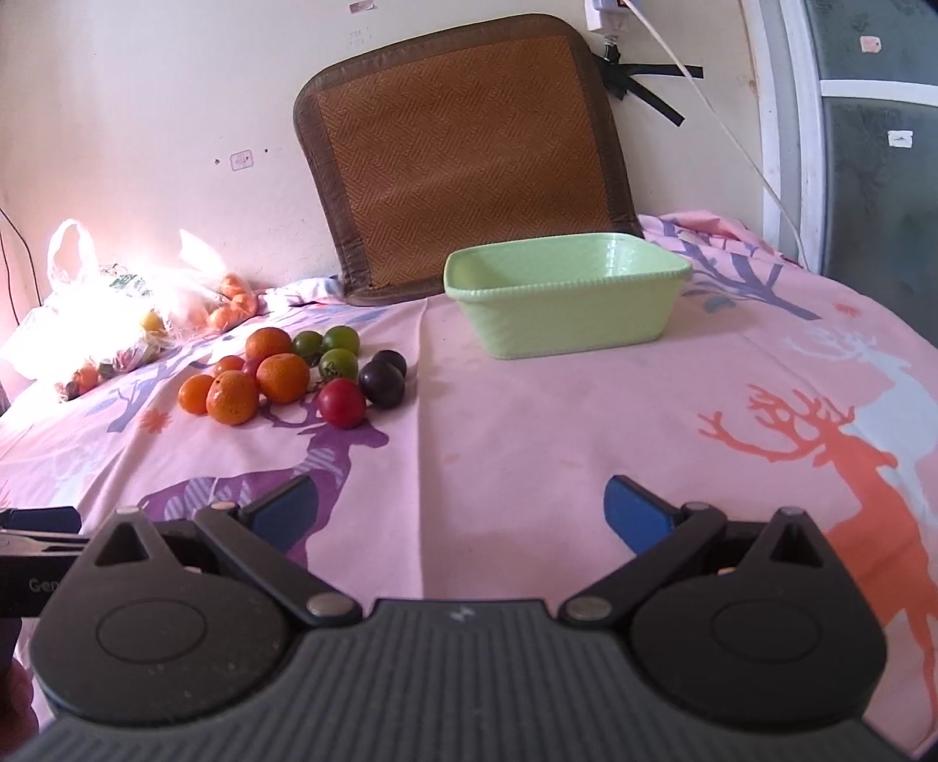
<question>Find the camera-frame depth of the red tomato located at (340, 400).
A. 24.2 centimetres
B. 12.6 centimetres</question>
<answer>A</answer>
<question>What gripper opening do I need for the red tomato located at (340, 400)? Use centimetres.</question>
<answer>2.7 centimetres</answer>
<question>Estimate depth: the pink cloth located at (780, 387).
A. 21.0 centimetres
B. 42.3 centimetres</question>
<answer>A</answer>
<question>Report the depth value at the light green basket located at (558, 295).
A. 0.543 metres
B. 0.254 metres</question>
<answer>B</answer>
